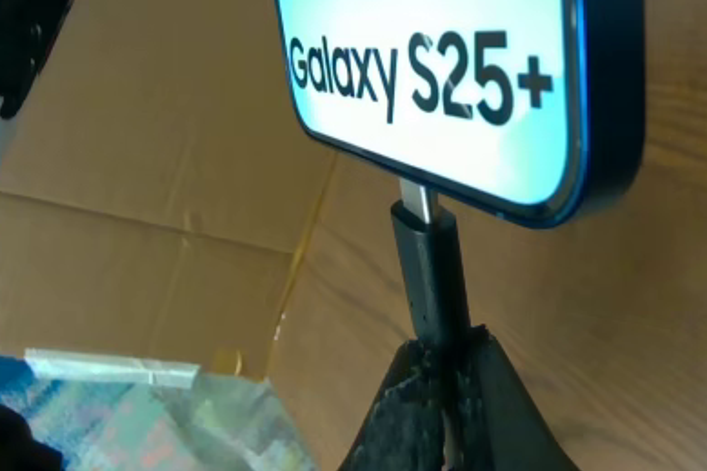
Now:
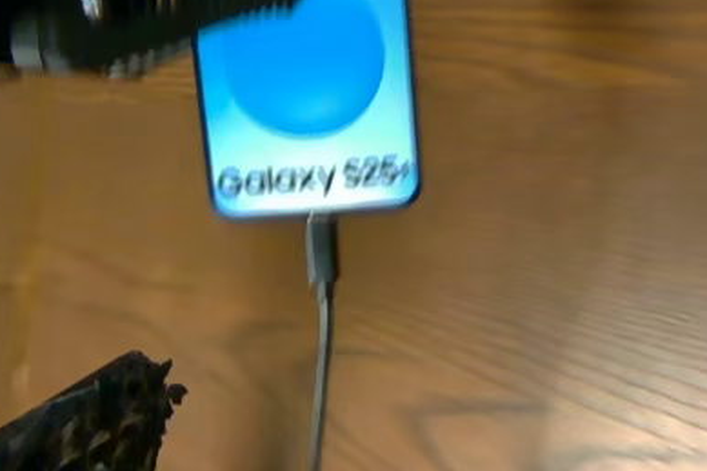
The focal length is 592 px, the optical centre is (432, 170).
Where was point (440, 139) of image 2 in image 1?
out of view
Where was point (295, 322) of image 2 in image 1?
[556, 386]
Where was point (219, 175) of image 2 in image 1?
moved
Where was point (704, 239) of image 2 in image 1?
out of view
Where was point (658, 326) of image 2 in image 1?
out of view
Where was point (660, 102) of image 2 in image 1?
out of view
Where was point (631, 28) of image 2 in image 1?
out of view
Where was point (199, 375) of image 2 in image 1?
hidden
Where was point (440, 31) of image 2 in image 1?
out of view
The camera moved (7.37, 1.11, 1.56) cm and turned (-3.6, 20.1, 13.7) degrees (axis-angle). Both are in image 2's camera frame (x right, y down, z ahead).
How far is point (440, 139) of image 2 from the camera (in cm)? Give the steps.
In image 1: out of view, so can't triangulate
Estimated depth ≈ 38.7 cm
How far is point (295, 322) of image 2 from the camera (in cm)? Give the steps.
In image 1: (556, 386)
Lens distortion: small
Without the rotation = (556, 386) rotated by (3.6, -20.1, -13.7) degrees = (389, 331)
Shift in x = 389 - 295 = 94 px
Pixels from centre = 389 - 432 = -43 px
Depth = (focal length × move right - pixels from centre × move ahead) / shift = (592 × 7.37 - (-43) × 1.56) / 94 = (4363.04 - (-67.08)) / 94 = 4430.12 / 94 = 47.1 cm
